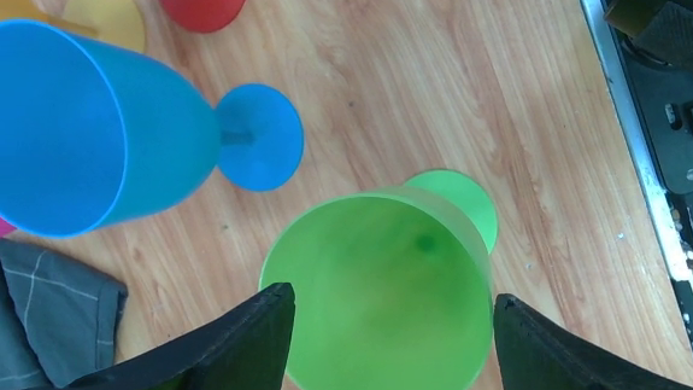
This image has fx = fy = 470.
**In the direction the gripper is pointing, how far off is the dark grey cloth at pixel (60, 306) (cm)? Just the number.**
11.8

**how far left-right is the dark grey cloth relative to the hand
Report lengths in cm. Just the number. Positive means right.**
-27.8

